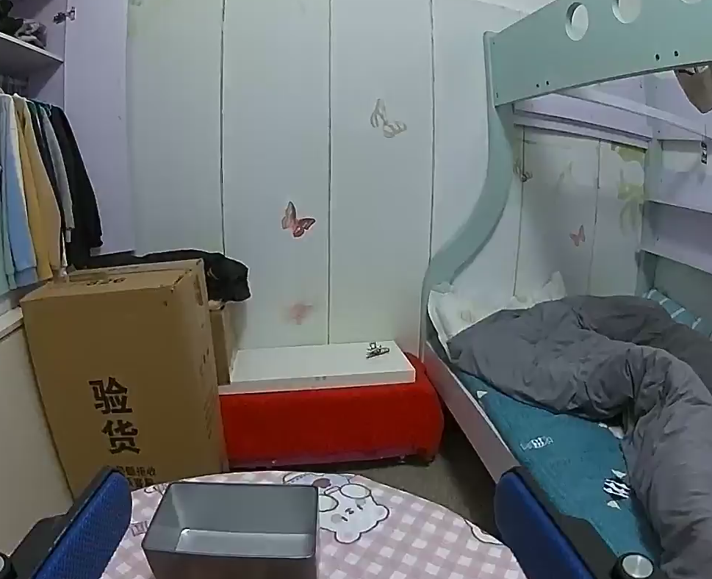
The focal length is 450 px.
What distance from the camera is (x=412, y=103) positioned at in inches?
63.76

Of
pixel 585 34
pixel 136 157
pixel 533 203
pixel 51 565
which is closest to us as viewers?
pixel 51 565

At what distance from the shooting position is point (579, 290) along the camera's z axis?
1.898 metres

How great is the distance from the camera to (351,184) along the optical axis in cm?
166.2

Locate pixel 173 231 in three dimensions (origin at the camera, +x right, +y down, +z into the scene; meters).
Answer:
(-0.675, -0.231, 1.592)

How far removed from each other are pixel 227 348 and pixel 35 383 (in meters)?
0.628

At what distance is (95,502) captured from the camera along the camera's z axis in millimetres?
82

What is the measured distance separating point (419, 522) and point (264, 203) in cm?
139.4

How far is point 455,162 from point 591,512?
1.327m

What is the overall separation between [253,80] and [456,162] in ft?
2.691

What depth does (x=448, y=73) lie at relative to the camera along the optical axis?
5.282ft

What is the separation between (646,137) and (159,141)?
2112mm

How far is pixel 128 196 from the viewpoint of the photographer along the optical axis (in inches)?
57.85

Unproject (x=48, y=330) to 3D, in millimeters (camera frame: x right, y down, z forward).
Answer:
(-733, 79, 907)

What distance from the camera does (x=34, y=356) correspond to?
91.7cm

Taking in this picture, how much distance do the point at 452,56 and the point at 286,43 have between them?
0.632 m

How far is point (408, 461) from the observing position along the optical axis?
5.384 feet

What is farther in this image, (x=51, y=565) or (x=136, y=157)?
(x=136, y=157)

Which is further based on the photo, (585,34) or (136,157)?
(136,157)

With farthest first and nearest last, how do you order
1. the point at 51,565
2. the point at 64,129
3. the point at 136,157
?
the point at 136,157 > the point at 64,129 > the point at 51,565

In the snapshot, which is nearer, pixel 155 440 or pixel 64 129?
pixel 155 440

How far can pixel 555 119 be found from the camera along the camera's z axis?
5.495ft

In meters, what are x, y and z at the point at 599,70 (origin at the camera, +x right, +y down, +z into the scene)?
(0.648, -0.593, 0.974)
